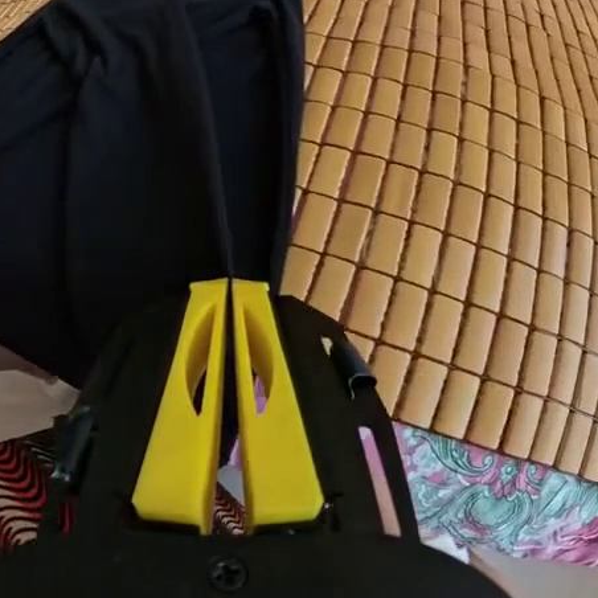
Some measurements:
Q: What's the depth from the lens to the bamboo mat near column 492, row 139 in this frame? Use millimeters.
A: Depth: 273 mm.
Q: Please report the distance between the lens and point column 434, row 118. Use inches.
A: 10.9 in from the camera.
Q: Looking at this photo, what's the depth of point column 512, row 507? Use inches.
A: About 9.0 in.
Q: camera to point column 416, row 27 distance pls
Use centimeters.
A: 30.5 cm.
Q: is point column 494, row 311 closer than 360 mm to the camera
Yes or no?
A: Yes.
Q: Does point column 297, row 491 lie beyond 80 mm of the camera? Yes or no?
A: No.
